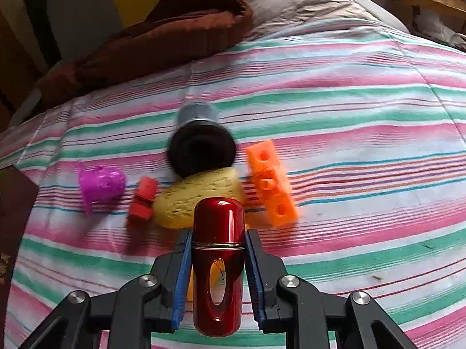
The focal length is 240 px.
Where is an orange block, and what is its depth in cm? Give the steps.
Pixel: (271, 182)
Opposite edges: (256, 143), (286, 225)
Apparent size = √((286 - 256)² + (225 - 143)²) = 87 px
Real size ≈ 6.0 cm
Distance from the camera = focal length × real size / apparent size = 240 × 6.0 / 87 = 16.6 cm
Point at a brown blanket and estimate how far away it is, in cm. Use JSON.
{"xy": [179, 31], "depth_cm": 29.3}
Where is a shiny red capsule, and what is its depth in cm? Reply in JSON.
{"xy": [217, 262], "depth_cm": 10.3}
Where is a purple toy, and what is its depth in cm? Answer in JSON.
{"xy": [101, 187], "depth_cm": 19.8}
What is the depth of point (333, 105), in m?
0.22
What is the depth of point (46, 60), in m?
0.89
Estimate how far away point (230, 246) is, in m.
0.10
